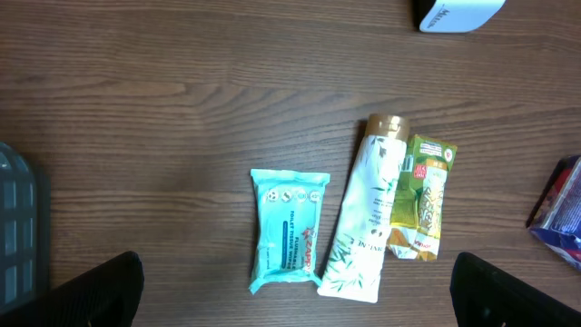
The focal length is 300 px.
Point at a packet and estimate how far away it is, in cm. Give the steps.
Position in the image: (289, 191)
Edges: (289, 282), (290, 171)
Apparent size = sqrt((290 - 289)^2 + (282 - 171)^2) = 111 px
Actual size: about 11.7 cm
Distance from the camera = focal length * actual size / apparent size = 300 * 11.7 / 111 = 31.6 cm
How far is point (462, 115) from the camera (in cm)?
38.3
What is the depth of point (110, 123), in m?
0.32
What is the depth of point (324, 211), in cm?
34.6
